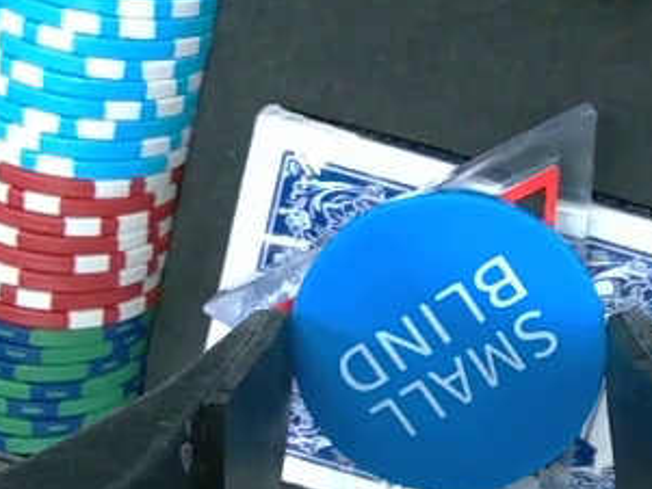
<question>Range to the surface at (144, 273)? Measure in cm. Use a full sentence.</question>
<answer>From where the picture was taken, the surface at (144, 273) is about 17.5 centimeters away.</answer>
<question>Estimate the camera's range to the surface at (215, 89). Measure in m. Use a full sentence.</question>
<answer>The camera is separated from the surface at (215, 89) by 0.169 meters.</answer>
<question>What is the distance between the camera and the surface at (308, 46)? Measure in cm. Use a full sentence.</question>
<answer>The estimated depth of the surface at (308, 46) from the camera is 16.3 centimeters.</answer>
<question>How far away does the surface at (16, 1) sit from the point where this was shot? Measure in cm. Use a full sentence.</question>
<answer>In camera coordinates, the surface at (16, 1) has a depth of 15.8 centimeters.</answer>
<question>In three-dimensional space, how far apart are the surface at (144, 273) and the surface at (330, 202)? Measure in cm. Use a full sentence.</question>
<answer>As the crow flies, the surface at (144, 273) to the surface at (330, 202) is 3.7 centimeters.</answer>
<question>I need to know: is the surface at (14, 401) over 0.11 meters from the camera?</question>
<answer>Yes.</answer>
